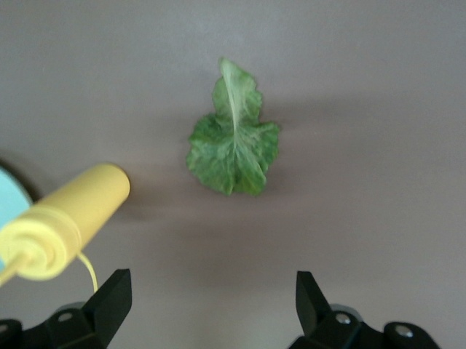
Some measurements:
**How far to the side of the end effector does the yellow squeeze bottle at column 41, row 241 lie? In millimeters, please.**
left: 152

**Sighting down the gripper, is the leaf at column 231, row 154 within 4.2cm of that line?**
No

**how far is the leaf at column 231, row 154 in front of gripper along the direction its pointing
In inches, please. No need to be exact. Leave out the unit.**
8

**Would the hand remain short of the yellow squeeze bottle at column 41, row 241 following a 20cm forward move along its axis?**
No

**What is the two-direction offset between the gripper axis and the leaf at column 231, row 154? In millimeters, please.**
right: 9, up: 64

